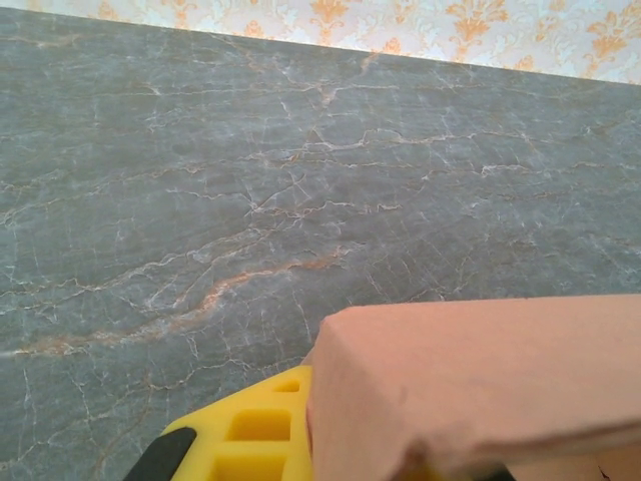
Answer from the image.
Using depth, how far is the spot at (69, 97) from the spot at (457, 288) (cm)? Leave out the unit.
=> 30.7
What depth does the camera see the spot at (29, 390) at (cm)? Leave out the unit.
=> 17.4
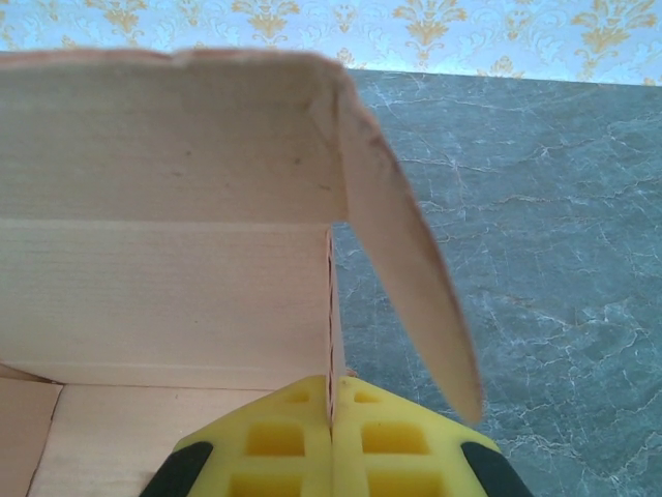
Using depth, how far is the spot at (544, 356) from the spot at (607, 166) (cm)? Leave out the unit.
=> 15.7
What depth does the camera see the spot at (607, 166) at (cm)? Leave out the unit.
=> 28.1
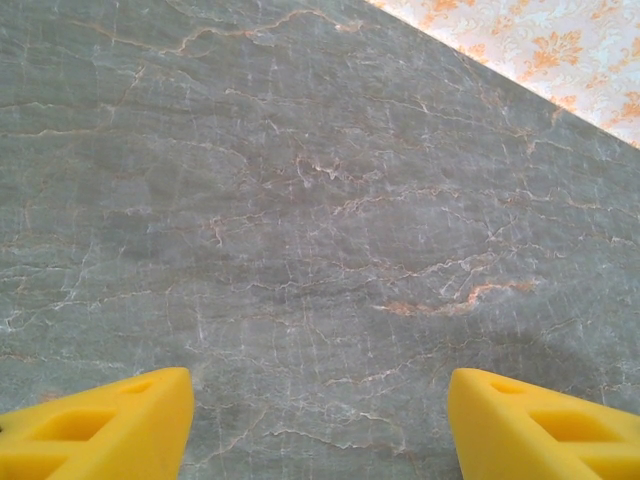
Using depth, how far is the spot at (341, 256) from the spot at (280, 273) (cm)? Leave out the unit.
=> 5.2
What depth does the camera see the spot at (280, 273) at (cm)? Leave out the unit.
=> 29.2
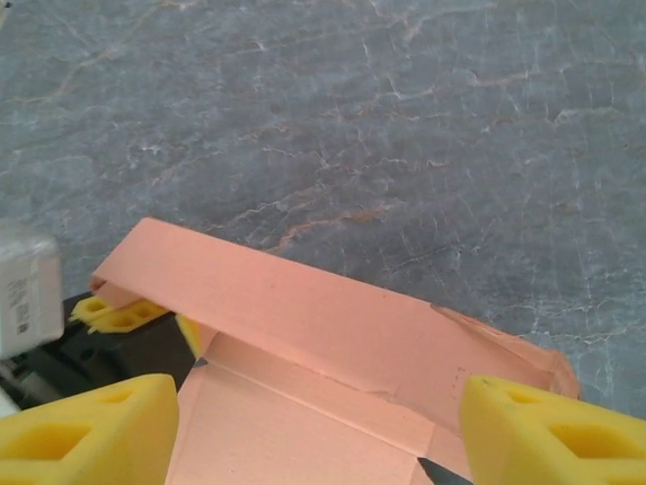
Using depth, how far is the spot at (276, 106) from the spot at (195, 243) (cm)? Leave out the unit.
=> 21.9
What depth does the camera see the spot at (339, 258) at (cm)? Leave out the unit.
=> 32.6
